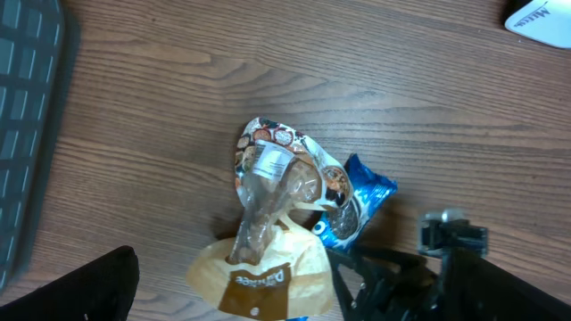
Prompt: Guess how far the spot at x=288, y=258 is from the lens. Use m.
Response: 0.292

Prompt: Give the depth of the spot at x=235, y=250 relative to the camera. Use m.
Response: 0.286

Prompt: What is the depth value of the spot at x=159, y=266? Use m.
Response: 0.339

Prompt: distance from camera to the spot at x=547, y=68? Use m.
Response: 0.326

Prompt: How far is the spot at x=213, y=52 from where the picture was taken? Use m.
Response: 0.319

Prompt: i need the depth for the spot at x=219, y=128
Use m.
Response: 0.326

